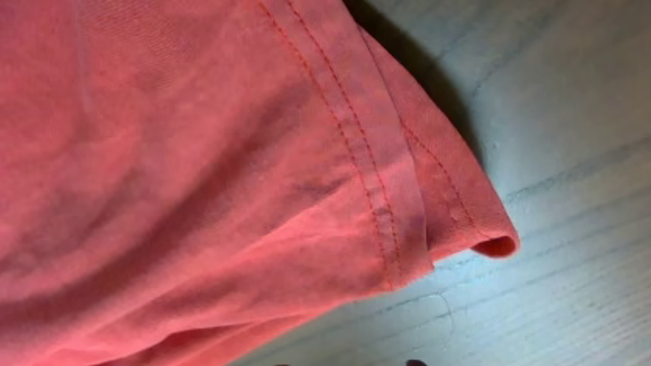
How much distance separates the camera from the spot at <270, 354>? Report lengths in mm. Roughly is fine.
That's 245mm.

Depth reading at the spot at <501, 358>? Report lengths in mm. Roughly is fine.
Depth: 250mm.

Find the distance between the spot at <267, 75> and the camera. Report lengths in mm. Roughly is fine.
Its depth is about 154mm.

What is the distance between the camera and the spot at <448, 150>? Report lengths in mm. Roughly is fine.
Its depth is about 161mm.

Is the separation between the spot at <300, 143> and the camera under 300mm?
Yes.

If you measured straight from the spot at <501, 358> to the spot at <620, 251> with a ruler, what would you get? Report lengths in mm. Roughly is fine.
It's about 82mm.

